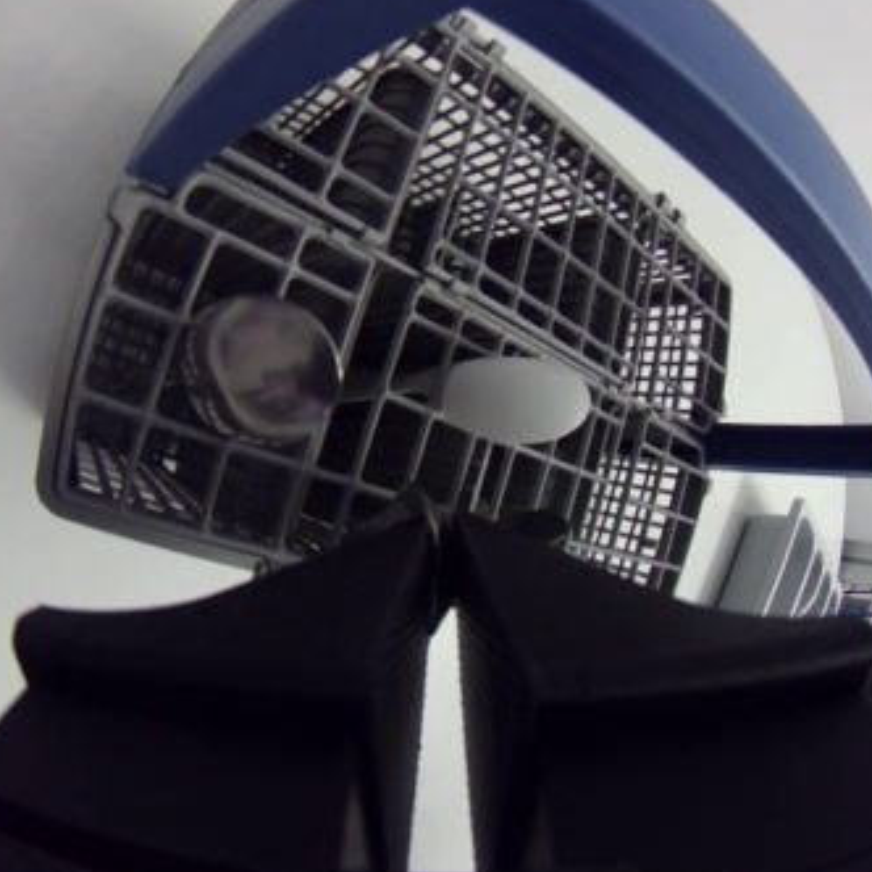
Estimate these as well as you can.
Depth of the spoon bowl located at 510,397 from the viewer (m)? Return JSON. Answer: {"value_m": 0.130}
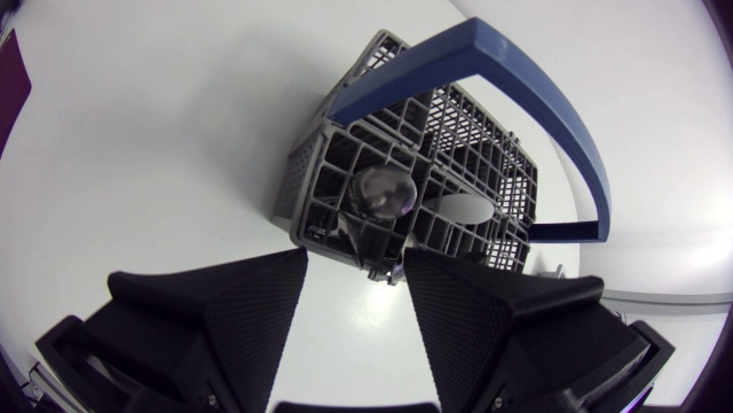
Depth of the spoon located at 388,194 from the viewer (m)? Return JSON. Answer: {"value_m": 0.122}
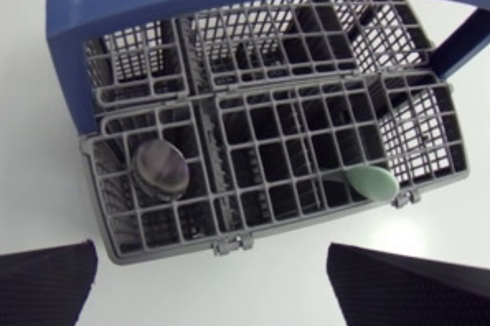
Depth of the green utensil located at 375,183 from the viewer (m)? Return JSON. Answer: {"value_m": 0.162}
